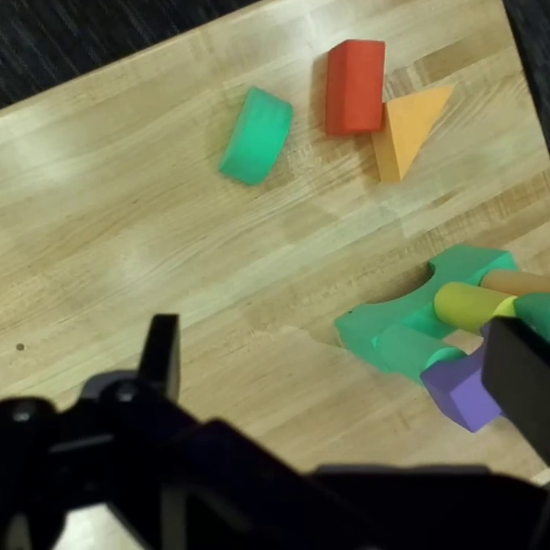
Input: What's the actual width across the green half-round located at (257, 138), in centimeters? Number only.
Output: 4.3
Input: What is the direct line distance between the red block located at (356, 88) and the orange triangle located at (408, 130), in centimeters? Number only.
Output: 6.2
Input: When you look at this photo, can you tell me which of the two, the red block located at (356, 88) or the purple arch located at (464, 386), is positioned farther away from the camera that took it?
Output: red block
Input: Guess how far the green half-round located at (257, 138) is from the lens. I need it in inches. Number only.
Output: 18.3
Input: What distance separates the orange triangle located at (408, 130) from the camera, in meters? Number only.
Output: 0.498
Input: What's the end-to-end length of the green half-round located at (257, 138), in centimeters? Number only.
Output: 7.7
